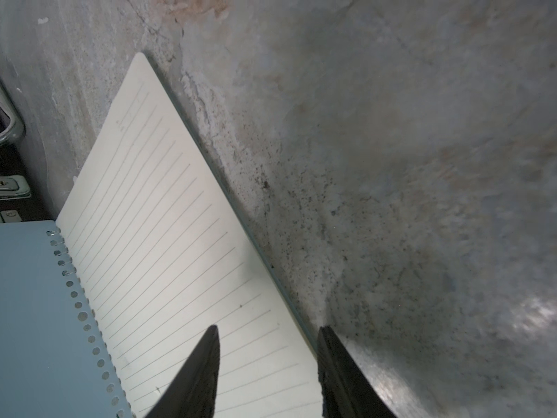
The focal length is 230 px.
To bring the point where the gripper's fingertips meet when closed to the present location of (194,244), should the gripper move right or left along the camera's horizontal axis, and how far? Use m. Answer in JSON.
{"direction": "left", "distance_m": 0.044}

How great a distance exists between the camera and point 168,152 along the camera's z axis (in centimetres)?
13.6

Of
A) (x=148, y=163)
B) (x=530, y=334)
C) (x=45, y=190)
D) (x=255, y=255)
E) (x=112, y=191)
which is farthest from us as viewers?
(x=45, y=190)

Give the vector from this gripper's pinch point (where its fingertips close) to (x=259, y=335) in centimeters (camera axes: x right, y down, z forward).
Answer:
(-0.5, 1.0, 2.4)

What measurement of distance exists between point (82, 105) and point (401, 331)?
251 mm

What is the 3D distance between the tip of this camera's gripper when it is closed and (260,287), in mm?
25

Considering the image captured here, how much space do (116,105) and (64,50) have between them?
91mm

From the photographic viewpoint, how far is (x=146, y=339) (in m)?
0.166

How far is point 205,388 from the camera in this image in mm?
76

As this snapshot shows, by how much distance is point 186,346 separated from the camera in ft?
0.480

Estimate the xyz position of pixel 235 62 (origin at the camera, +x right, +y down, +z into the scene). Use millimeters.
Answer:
(-21, -66, 112)

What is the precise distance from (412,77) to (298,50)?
0.148 ft

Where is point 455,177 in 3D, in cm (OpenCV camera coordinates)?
(5.8, -1.0, 8.1)

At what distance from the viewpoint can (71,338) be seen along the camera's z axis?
17.8 centimetres

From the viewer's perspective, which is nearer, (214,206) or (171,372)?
(214,206)

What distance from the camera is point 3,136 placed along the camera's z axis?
8.60 inches

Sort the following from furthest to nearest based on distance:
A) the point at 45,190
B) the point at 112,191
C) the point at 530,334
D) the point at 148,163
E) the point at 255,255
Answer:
the point at 45,190
the point at 112,191
the point at 148,163
the point at 255,255
the point at 530,334

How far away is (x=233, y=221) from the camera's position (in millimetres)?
120

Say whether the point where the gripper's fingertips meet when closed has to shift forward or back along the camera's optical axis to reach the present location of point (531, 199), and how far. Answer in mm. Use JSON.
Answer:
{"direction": "back", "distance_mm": 22}

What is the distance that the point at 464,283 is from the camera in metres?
0.082

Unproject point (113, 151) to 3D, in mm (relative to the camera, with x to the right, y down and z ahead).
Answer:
(-118, -38, 161)

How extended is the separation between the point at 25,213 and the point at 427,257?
1.028 ft

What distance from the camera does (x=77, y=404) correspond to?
0.163 m

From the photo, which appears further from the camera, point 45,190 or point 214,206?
point 45,190

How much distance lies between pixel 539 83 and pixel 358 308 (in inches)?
3.41

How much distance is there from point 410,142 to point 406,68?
0.078 ft

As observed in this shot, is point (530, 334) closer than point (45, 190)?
Yes
